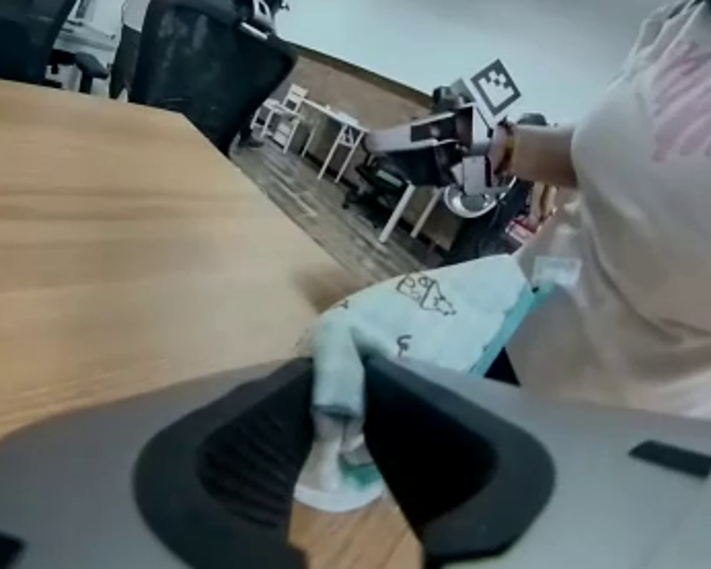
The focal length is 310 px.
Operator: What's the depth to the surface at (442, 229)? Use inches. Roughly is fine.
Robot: It's roughly 110 in from the lens.
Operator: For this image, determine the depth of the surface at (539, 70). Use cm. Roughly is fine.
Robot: Somewhere near 206 cm.
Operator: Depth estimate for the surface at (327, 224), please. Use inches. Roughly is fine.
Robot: Roughly 93 in from the viewpoint.
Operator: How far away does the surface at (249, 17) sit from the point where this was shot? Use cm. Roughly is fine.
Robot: Its depth is about 58 cm.
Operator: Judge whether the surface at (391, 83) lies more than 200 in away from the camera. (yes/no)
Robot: no
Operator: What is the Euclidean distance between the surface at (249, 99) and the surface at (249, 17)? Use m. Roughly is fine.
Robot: 0.26 m or so.
